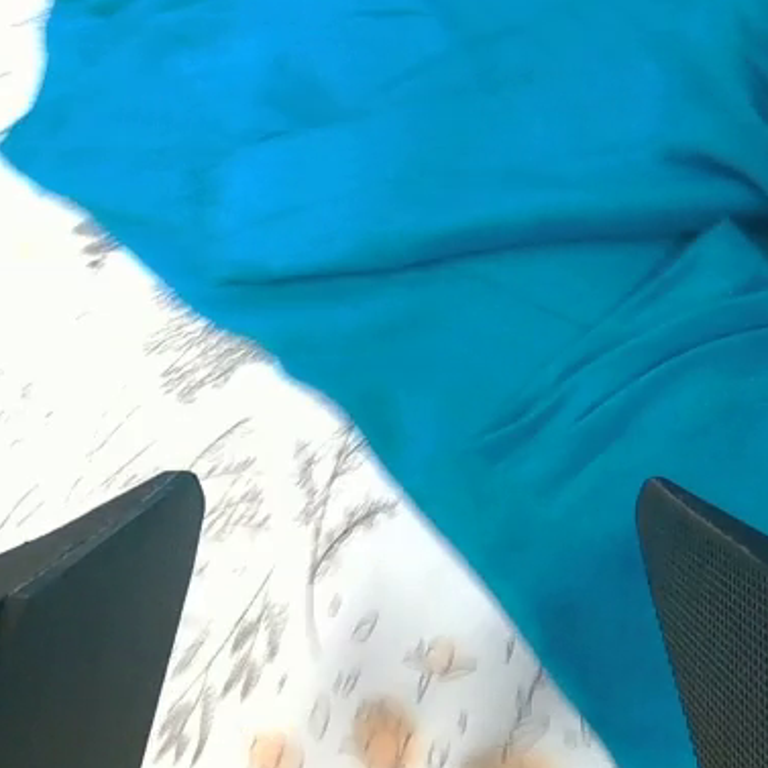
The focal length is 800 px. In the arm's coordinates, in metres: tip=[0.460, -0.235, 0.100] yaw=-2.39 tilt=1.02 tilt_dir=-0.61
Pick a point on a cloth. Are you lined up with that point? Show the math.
Cloth: at (606, 194)
Where the gripper would land if lowered straight down: (498, 490)
Gap right in the picture ≈ 0.031 m
Gap up in the picture ≈ 0.073 m
Picture right, in the arm's axes = (cos(yaw), sin(yaw)) = (cos(-2.39), sin(-2.39)) = (-0.731, -0.683)
Picture up, in the arm's axes = (-sin(yaw), cos(yaw)) = (0.683, -0.731)
Move = gap right × picture right + gap up × picture up = 0.031 × (-0.731, -0.683) + 0.073 × (0.683, -0.731) = (0.027, -0.075) m
New position = tip + move = (0.460, -0.235) + (0.027, -0.075) = (0.487, -0.310) m
Length of the move = √(0.027² + (-0.075)²) = 0.080 m
Lined up (within 0.02 m)? 0.080 ≥ 0.02, so no
